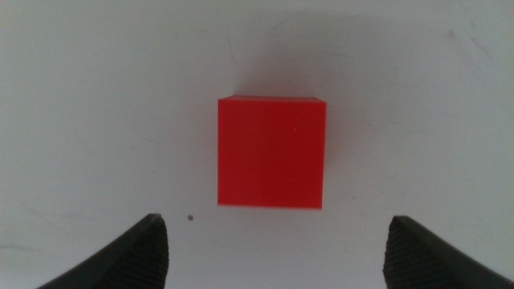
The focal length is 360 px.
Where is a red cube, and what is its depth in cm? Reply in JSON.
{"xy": [270, 127], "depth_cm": 16.5}
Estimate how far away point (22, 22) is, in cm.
21.5
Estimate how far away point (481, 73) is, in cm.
21.2
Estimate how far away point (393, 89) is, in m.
0.215
